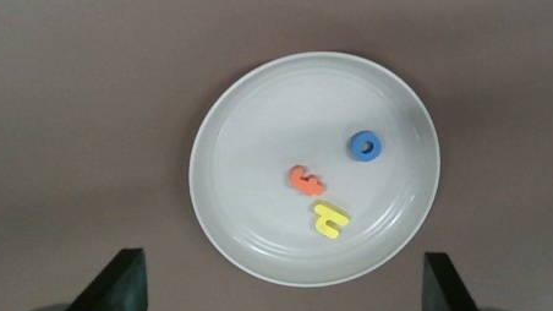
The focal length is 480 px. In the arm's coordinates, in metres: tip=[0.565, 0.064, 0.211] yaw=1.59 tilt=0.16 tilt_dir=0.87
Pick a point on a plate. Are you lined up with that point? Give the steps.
Plate: at (294, 113)
Going straight down, the gripper lands at: (270, 107)
Offset right in the image: about 0.018 m
Offset up in the image: about -0.006 m
Image right, in the arm's axes = (cos(yaw), sin(yaw)) = (cos(1.59), sin(1.59)) = (-0.019, 1.000)
Image up, in the arm's axes = (-sin(yaw), cos(yaw)) = (-1.000, -0.019)
Move = offset right * image right + offset up * image up = 0.018 * (-0.019, 1.000) + (-0.006) * (-1.000, -0.019) = (0.006, 0.018) m
New position = tip + move = (0.565, 0.064) + (0.006, 0.018) = (0.571, 0.082) m
Distance to move = sqrt(0.006^2 + 0.018^2) = 0.019 m
Lined up (within 0.02 m)? 0.019 < 0.02, so yes
